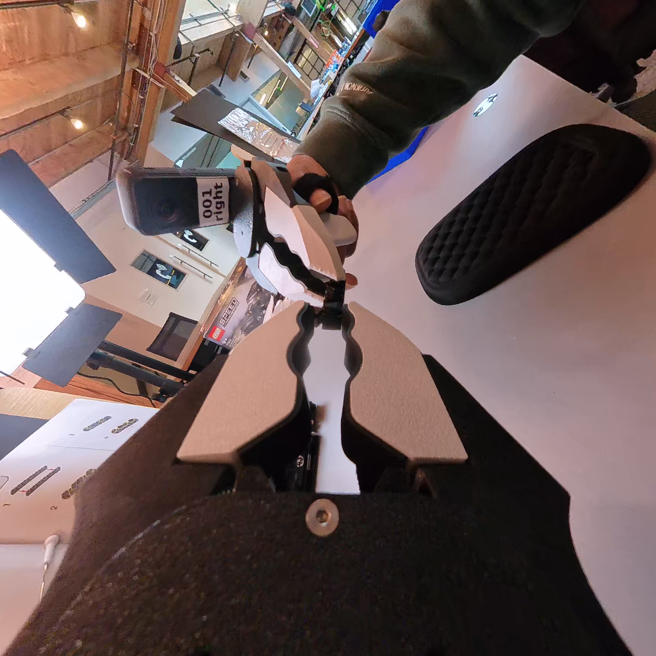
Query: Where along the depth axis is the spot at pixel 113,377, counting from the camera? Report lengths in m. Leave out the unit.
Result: 3.149
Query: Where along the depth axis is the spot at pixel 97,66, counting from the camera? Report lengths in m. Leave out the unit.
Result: 3.542
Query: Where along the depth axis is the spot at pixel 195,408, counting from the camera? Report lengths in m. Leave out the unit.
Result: 0.074
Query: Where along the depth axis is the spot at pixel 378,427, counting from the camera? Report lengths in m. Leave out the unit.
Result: 0.069
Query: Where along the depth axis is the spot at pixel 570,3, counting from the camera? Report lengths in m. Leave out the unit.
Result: 0.212
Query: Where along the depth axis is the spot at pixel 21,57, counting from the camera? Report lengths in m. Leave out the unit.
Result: 2.903
